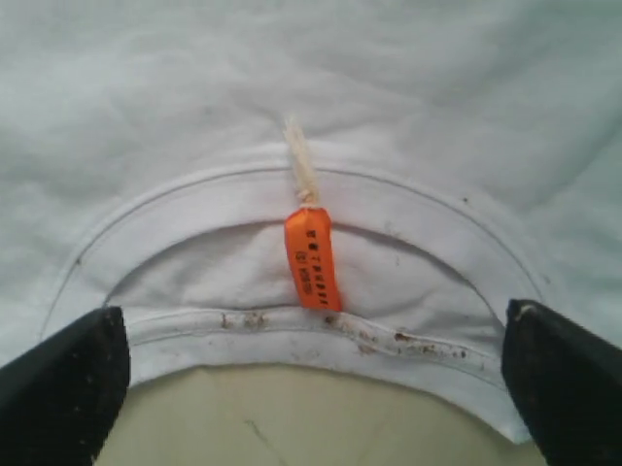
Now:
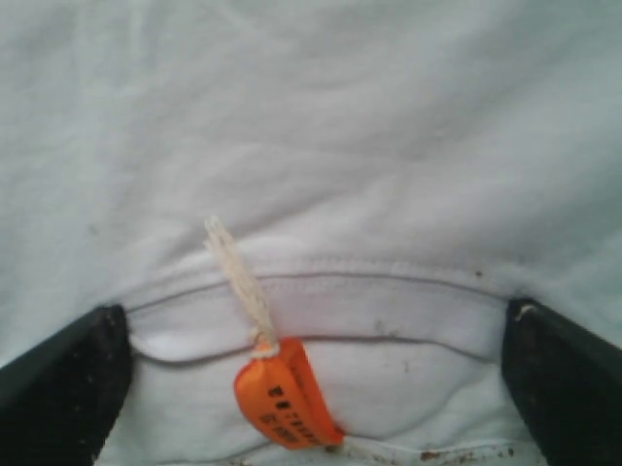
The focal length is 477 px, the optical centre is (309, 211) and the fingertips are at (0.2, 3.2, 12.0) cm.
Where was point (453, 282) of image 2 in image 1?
[446, 203]
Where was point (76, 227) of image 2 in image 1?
[196, 106]
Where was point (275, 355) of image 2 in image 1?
[317, 208]
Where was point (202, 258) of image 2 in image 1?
[277, 146]
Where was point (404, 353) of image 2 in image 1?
[401, 252]
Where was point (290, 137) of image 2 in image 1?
[354, 73]
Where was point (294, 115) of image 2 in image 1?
[361, 58]
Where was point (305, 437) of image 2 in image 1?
[318, 288]
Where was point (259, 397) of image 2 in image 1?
[299, 235]
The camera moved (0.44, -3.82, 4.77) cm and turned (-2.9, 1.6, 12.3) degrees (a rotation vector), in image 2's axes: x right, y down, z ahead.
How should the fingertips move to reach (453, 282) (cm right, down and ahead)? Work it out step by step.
Match in image 1: (446, 203)
Lens distortion: small
With the camera's turn undone = (446, 203) rotated by (2.9, -1.6, -12.3) degrees = (425, 152)
Disparity in y = 152 - 282 = -130 px
Pixels from centre = 152 - 211 = -59 px
Depth = (focal length * move down - pixels from centre * move ahead) / disparity = (477 * (-3.82) - (-59) * 4.77) / (-130) = (-1822.14 - (-281.43)) / (-130) = -1540.71 / (-130) = 11.9 cm
Right of the camera = (x - centre x) * depth / focal length = (453 - 309) * 11.9 / 477 = 3.6 cm
Down from the camera = (y - centre y) * depth / focal length = (282 - 211) * 11.9 / 477 = 1.8 cm
Offset = (right, down, depth) - fingertips = (3.6, 1.8, 11.9) - (0.2, 3.2, 12.0) = (3.4, -1.4, -0.1) cm
Would closing now pinch that exact spot? maybe
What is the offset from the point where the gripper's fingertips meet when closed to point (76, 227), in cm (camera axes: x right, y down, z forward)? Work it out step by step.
Match in image 1: (196, 106)
Lens distortion: small
With the camera's turn undone = (196, 106) rotated by (2.9, -1.6, -12.3) degrees = (158, 108)
Disparity in y = 108 - 227 = -119 px
Pixels from centre = 108 - 211 = -103 px
Depth = (focal length * move down - pixels from centre * move ahead) / disparity = (477 * (-3.82) - (-103) * 4.77) / (-119) = (-1822.14 - (-491.31)) / (-119) = -1330.83 / (-119) = 11.2 cm
Right of the camera = (x - centre x) * depth / focal length = (76 - 309) * 11.2 / 477 = -5.5 cm
Down from the camera = (y - centre y) * depth / focal length = (227 - 211) * 11.2 / 477 = 0.4 cm
Offset = (right, down, depth) - fingertips = (-5.5, 0.4, 11.2) - (0.2, 3.2, 12.0) = (-5.7, -2.8, -0.8) cm
Would closing now pinch that exact spot? no
